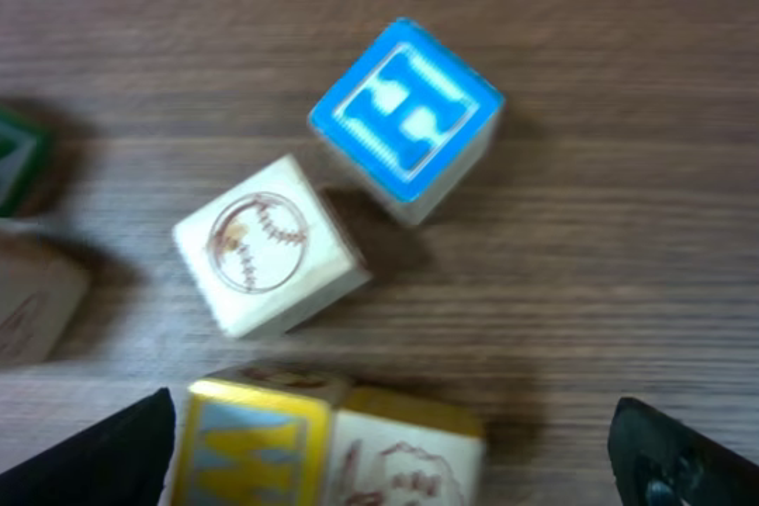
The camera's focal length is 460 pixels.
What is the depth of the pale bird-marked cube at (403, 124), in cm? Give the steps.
Real span: about 3.3 cm
Edges: (358, 173), (462, 62)
Span in pixels = sqrt((462 - 358)^2 + (173 - 62)^2) = 152 px
Depth = focal length * real span / span in pixels = 460 * 3.3 / 152 = 10.0 cm
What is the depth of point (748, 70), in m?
0.124
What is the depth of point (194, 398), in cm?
9.4
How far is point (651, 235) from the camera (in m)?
0.120
